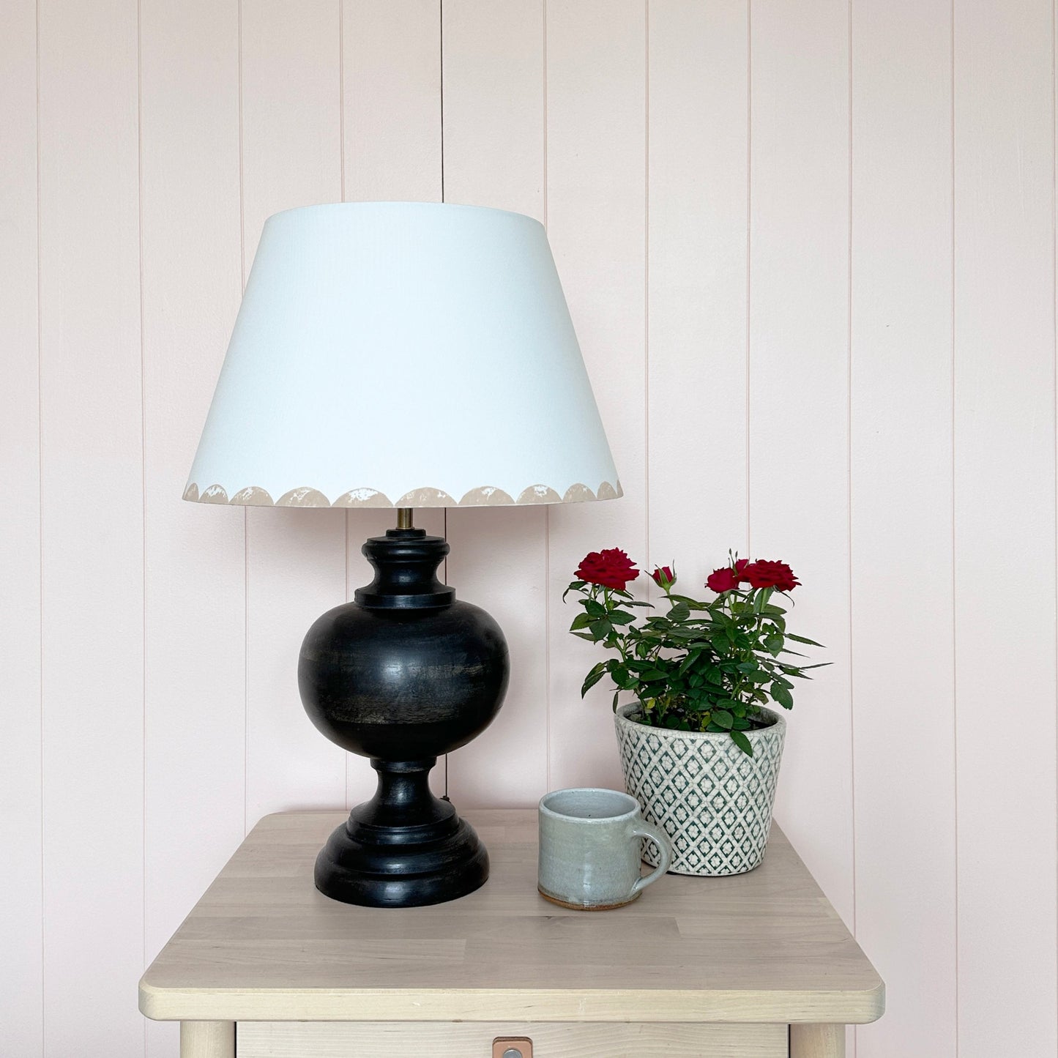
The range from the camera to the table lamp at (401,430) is 1.12m.
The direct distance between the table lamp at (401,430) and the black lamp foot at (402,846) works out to 0.35m.
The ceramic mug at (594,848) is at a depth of 1.20m.
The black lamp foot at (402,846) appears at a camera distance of 1.23m.
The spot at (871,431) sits 1.49m from the camera.
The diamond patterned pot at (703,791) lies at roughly 1.27m from the camera.
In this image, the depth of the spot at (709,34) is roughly 1.49m.
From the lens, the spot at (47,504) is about 1.50m away.
